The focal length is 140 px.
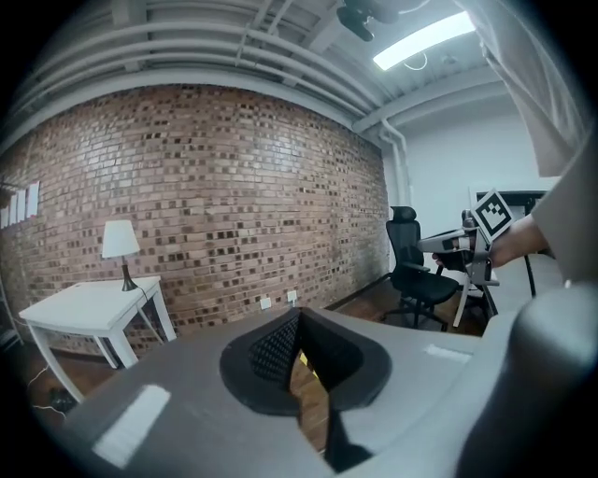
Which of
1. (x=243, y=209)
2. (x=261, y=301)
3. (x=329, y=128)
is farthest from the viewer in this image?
(x=329, y=128)

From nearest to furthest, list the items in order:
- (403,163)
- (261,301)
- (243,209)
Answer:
(243,209) < (261,301) < (403,163)

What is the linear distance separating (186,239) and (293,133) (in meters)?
1.332

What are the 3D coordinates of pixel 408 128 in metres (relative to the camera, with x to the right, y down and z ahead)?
(1.789, -1.793, 1.593)

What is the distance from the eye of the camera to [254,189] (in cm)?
105.4

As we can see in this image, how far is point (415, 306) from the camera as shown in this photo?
1.090m

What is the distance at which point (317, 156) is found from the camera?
137.6cm

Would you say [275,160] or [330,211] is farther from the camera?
[330,211]

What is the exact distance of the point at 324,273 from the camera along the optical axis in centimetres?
146.8

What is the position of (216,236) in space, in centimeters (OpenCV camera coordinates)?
(-58.5, -1.1, 92.0)

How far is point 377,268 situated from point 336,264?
3.244 ft

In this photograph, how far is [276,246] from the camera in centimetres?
116.6

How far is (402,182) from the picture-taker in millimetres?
1827

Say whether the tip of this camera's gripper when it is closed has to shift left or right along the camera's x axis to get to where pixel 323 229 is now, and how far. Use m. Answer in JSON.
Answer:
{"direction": "right", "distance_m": 0.250}

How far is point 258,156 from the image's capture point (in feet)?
3.454

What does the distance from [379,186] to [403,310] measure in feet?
6.187

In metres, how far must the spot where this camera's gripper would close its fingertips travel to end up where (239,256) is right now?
1.012

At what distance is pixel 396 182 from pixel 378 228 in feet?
3.060

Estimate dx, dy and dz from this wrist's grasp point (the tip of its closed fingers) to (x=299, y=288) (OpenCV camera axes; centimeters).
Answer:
(-0.2, 43.4, 119.5)

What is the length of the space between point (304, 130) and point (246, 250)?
1.346 metres

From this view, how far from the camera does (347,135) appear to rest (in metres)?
1.656

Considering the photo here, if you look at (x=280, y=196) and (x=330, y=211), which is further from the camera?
(x=330, y=211)

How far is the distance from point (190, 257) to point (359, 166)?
218.2cm

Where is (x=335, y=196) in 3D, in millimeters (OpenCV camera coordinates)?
(417, -470, 1527)

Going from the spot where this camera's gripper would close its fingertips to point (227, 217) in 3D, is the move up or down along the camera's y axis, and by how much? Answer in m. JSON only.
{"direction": "up", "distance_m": 0.200}

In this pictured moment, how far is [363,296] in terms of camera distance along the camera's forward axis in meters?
1.784

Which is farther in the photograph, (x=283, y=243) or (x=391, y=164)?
(x=391, y=164)
